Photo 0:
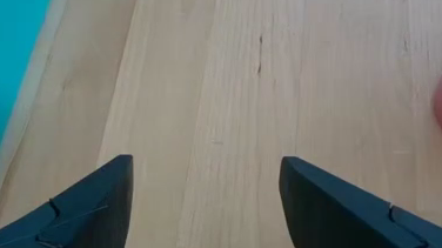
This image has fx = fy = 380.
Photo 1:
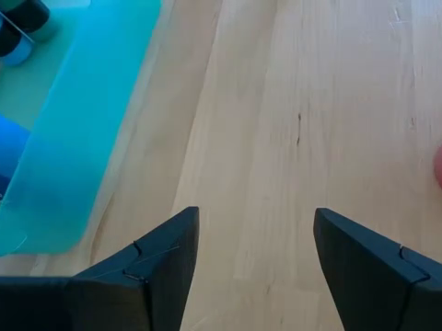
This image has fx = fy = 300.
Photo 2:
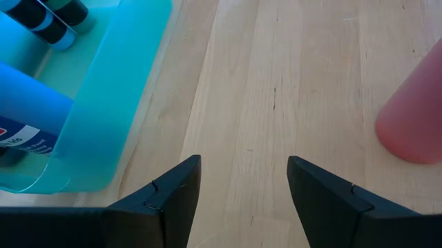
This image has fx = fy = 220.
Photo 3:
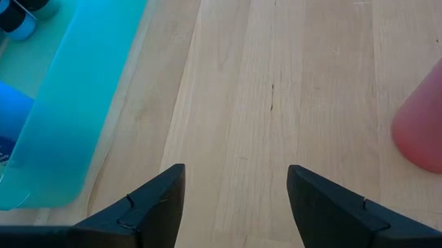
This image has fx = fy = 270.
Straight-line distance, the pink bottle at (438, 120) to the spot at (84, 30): 212 mm.
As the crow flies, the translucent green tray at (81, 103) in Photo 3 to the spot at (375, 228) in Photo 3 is 188 mm.
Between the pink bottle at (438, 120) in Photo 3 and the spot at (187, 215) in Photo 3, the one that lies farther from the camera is the spot at (187, 215) in Photo 3.
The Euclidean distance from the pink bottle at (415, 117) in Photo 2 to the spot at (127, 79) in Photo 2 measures 212 mm.
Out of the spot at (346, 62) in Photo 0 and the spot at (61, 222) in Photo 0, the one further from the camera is the spot at (346, 62) in Photo 0.
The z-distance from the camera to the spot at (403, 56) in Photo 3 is 182 mm.
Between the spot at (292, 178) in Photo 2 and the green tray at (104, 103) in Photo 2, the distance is 154 mm.
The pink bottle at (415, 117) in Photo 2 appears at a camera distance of 119 mm.
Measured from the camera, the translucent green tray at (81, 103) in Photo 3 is 185 mm away.
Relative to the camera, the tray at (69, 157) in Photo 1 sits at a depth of 181 mm.
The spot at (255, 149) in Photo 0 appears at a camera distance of 176 mm.
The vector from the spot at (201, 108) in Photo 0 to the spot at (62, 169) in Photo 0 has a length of 77 mm.
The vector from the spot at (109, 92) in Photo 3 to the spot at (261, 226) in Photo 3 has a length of 159 mm.
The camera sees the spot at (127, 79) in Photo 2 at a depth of 204 mm.
